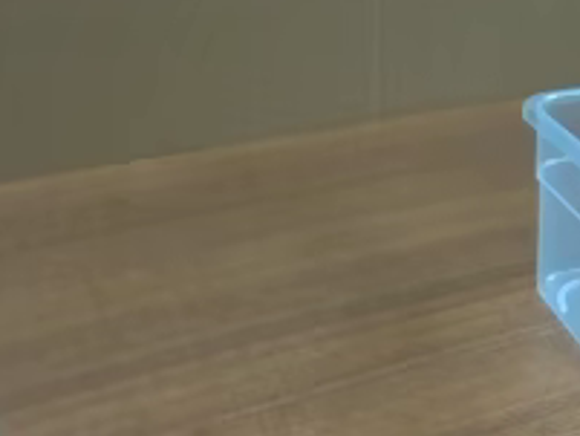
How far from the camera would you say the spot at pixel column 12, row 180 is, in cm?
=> 61.2 cm.
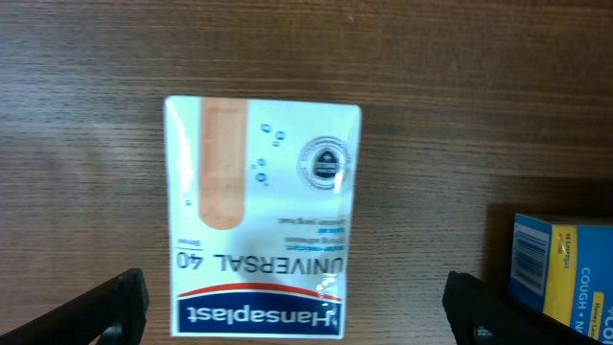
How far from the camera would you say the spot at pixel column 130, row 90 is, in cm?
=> 16.3 cm.
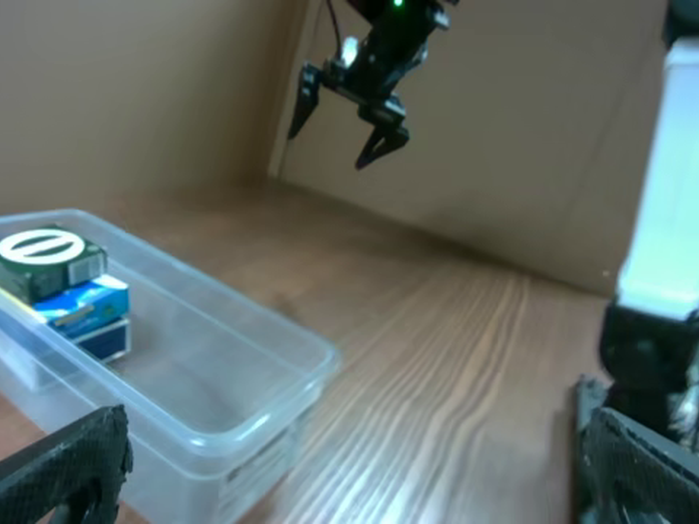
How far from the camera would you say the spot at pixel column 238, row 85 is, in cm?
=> 93.0 cm.
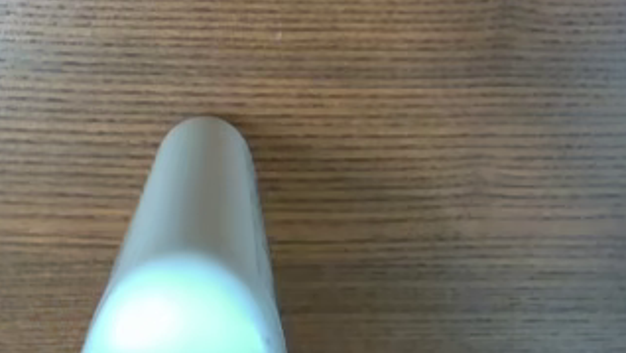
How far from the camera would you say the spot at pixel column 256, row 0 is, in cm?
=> 15.9 cm.
